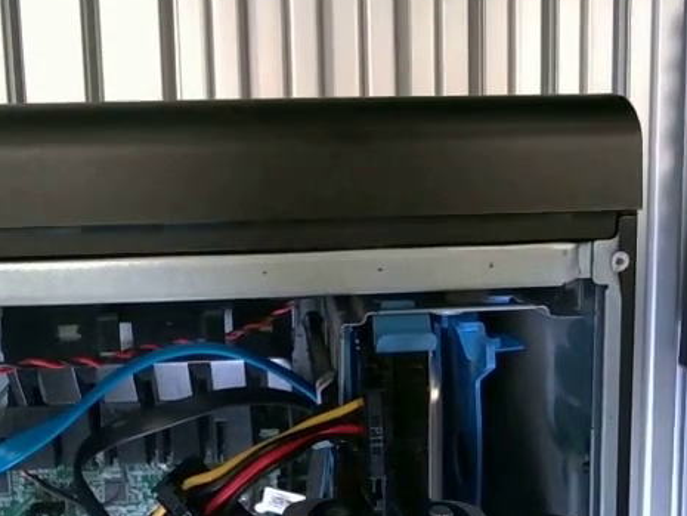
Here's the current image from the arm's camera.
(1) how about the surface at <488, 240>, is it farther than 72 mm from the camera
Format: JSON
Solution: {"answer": true}
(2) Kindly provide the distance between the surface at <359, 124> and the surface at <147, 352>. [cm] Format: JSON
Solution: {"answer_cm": 10.2}
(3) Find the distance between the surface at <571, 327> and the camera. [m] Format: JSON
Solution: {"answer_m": 0.175}
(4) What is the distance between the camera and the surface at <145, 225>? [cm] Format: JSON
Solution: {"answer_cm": 13.6}
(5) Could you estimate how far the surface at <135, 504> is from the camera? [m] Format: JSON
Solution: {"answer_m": 0.298}
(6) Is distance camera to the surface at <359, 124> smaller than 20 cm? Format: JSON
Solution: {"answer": true}
